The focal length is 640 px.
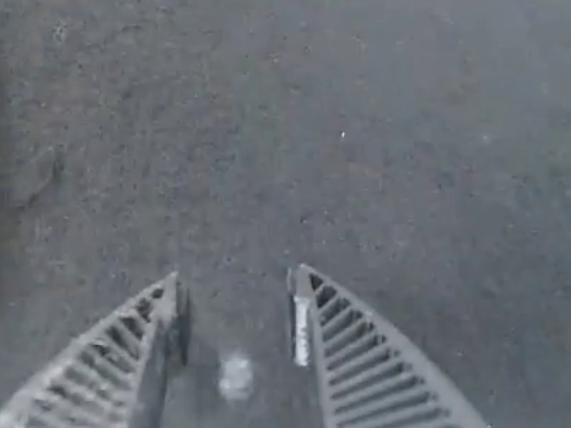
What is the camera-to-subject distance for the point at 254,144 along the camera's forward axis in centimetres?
20.4

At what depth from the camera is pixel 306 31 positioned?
22.9 centimetres

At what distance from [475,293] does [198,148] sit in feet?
0.310

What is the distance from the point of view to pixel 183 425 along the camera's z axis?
16.3 centimetres

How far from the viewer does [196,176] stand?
0.195m

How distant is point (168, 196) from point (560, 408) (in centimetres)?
12.5

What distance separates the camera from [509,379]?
18.3cm

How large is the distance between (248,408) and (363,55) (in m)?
0.128

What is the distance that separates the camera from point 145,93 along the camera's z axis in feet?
0.677

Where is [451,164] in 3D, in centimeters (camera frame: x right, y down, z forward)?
(5.4, -1.6, 21.2)

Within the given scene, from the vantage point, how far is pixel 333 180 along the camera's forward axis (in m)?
0.202

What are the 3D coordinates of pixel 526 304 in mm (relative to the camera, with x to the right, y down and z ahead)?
(70, 27, 193)

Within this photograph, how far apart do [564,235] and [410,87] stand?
6.9 centimetres

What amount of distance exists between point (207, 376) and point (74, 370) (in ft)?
0.241

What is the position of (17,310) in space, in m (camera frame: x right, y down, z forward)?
(-0.072, 0.026, 0.169)

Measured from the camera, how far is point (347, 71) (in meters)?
0.224

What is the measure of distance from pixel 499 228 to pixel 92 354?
141 millimetres

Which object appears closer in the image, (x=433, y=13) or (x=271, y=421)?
(x=271, y=421)

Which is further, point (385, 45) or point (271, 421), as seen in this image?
point (385, 45)

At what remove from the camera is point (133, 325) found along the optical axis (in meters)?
0.116

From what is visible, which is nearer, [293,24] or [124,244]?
[124,244]
